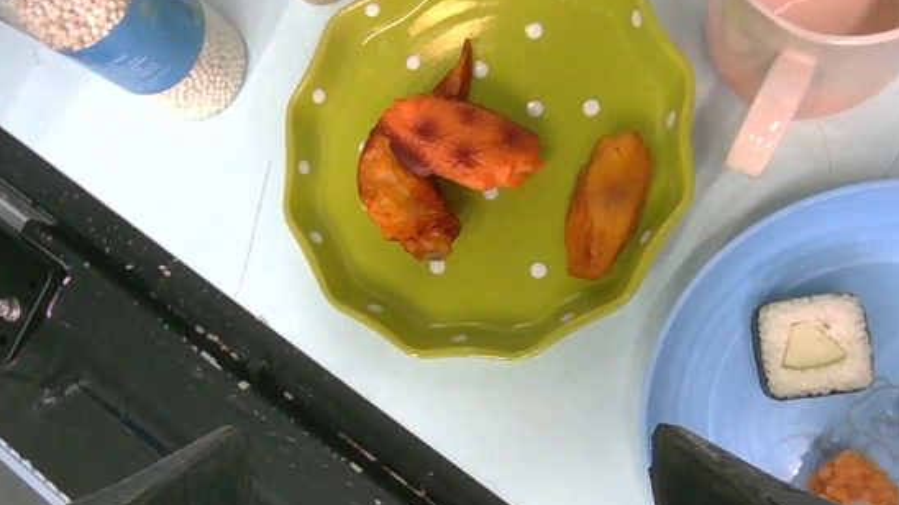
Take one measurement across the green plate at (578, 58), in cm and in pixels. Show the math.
True size ≈ 19.0 cm
Opposite edges: (287, 160), (693, 160)
Size in pixels = 693 − 287 = 406 px
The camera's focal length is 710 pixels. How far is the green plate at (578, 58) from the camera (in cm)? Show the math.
Depth = focal length × true size ÷ size in pixels = 710 × 19.0 ÷ 406 = 33.2 cm
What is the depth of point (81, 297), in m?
0.41
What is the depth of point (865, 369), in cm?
27.6
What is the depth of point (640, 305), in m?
0.33
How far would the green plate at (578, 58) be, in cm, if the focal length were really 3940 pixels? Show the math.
Depth = focal length × true size ÷ size in pixels = 3940 × 19.0 ÷ 406 = 184.4 cm
